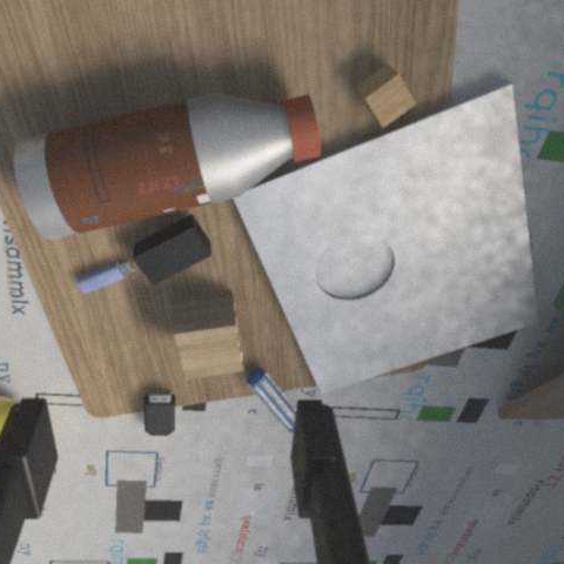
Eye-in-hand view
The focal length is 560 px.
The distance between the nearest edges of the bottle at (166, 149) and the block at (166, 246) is 0.020 meters.
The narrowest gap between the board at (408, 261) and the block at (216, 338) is 0.025 meters.
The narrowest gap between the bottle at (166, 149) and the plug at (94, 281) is 0.041 meters.
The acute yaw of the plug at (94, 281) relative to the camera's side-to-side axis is 19 deg.
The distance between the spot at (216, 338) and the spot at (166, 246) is 0.063 meters.
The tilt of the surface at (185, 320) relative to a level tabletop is 90 deg.
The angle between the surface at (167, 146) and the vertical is 56 deg.
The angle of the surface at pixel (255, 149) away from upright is 65 deg.
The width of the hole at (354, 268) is 0.050 meters.
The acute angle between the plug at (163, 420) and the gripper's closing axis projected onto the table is 88 deg.
